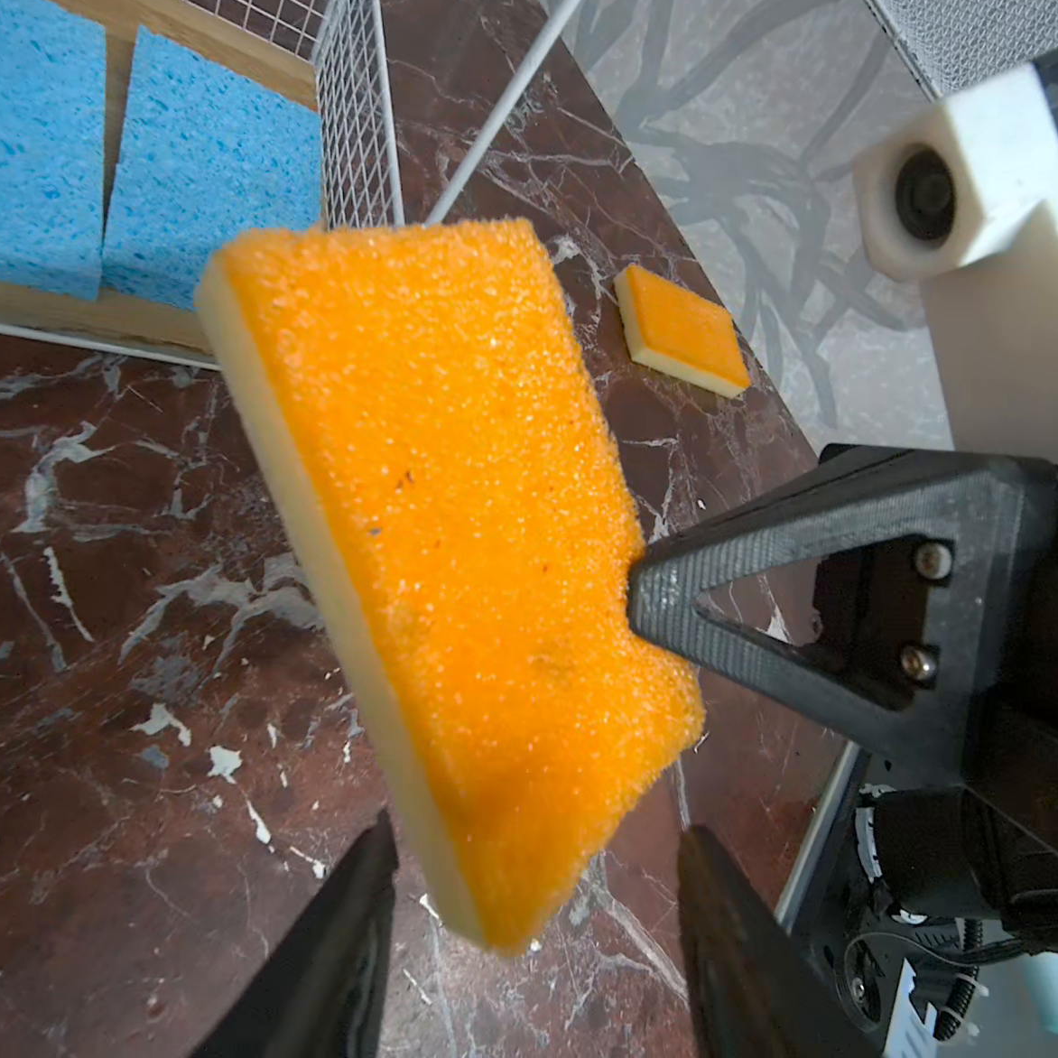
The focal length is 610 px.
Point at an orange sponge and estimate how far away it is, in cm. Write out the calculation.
Pixel: (398, 356)
Edge pixels: (351, 231), (598, 849)
Apparent span = √((598 − 351)² + (849 − 231)²) = 666 px
Real span ≈ 11.8 cm
Depth = focal length × real span ÷ apparent span = 610 × 11.8 ÷ 666 = 10.8 cm
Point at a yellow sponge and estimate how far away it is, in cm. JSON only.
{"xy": [681, 338], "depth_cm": 45.0}
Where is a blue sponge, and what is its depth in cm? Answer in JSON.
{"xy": [224, 145], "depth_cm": 25.9}
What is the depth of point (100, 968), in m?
0.168
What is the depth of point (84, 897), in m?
0.171
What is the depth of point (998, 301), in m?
0.137
